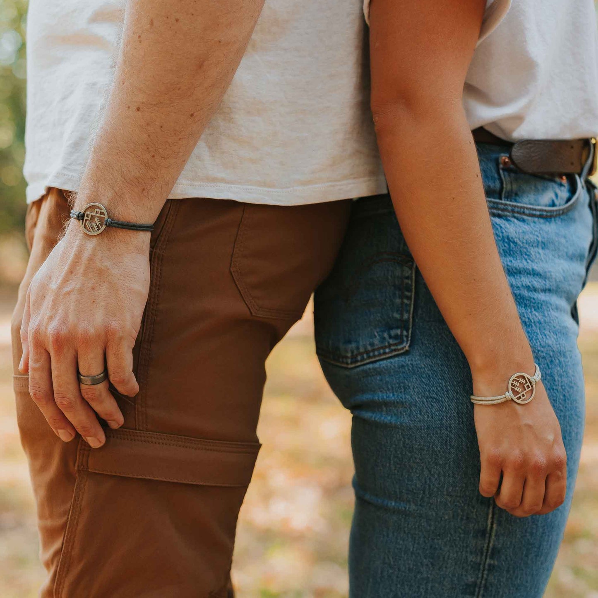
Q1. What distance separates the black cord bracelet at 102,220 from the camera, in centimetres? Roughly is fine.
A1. 81 cm

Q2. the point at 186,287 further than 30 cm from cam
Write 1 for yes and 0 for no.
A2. 1

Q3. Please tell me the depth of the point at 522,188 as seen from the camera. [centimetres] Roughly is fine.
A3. 94 cm

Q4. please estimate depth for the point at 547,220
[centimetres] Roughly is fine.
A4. 95 cm

